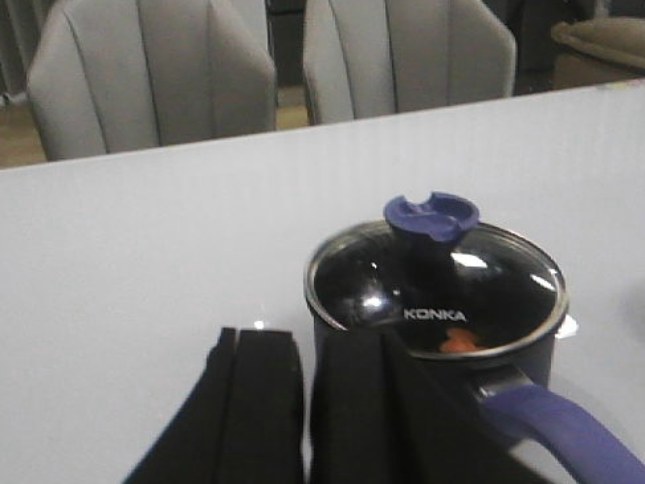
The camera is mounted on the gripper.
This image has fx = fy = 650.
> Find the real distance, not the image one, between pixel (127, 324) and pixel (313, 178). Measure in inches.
My estimate is 13 inches.
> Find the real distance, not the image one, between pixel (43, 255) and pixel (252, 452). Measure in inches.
My estimate is 25 inches.
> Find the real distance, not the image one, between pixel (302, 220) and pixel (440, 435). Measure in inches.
My estimate is 25 inches.
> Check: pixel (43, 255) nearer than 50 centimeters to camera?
No.
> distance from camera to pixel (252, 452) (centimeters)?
Its depth is about 8 centimeters.
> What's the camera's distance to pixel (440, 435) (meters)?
It's about 0.08 meters away.
